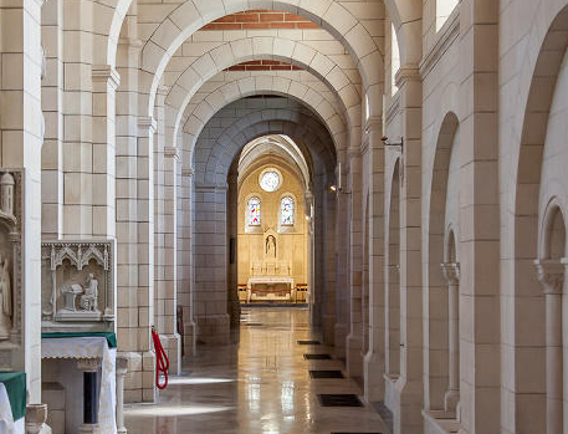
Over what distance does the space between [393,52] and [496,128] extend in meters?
5.70

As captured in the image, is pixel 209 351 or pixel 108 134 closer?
pixel 108 134

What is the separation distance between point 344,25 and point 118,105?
11.8 ft

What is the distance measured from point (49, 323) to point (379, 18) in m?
7.11

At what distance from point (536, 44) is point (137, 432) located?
7.17 meters

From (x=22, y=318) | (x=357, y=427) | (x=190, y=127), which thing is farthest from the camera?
(x=190, y=127)

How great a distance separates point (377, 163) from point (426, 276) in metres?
3.93

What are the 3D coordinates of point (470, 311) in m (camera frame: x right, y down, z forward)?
(1.44, 0.73, 6.93)

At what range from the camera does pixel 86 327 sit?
9073 mm

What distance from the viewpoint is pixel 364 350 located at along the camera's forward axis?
16159 mm

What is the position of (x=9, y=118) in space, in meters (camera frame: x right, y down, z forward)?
(-2.00, -0.71, 6.42)

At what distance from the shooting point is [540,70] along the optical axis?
231 inches

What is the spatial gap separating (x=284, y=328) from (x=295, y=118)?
694cm

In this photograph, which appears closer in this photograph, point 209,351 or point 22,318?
point 22,318

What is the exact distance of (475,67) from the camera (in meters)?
6.89

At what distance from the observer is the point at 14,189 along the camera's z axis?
229 inches

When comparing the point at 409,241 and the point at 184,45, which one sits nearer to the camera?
the point at 409,241

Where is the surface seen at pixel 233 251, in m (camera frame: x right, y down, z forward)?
(-1.58, 1.08, 27.57)

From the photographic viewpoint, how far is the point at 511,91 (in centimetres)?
646

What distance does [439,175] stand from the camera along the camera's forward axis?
956 cm

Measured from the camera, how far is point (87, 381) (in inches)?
354

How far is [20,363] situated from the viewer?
5824 millimetres

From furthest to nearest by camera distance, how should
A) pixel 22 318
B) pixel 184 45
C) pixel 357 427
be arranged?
pixel 184 45, pixel 357 427, pixel 22 318
